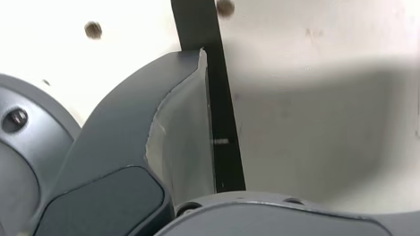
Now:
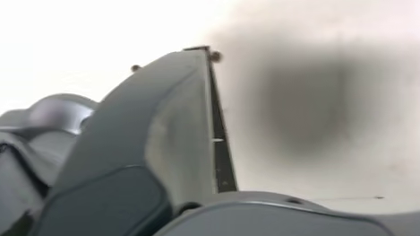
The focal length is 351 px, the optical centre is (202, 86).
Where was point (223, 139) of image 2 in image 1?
[229, 138]
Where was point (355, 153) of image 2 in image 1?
out of view
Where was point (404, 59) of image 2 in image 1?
out of view
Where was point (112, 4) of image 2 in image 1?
out of view
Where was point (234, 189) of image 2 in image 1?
hidden
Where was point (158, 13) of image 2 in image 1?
out of view
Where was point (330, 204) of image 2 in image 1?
hidden
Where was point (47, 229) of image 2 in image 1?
on the gripper
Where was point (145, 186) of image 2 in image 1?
on the gripper
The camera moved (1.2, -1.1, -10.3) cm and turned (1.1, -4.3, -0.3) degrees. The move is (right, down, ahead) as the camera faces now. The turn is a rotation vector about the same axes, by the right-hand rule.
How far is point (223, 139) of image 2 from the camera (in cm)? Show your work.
Same point in image 1: (229, 138)
Lens distortion: small
Corrected for the turn = (229, 138) rotated by (-1.1, 4.3, 0.3) degrees = (256, 146)
Disparity in x = 256 - 223 = 33 px
Pixels from centre = 256 - 202 = 54 px
Depth = (focal length × move right - pixels from centre × move ahead) / disparity = (351 × 1.2 - 54 × (-10.3)) / 33 = (421.2 - (-556.2)) / 33 = 977.4 / 33 = 29.6 cm
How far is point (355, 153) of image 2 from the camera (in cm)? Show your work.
Same point in image 1: out of view, so can't triangulate
Depth ≈ 27.8 cm
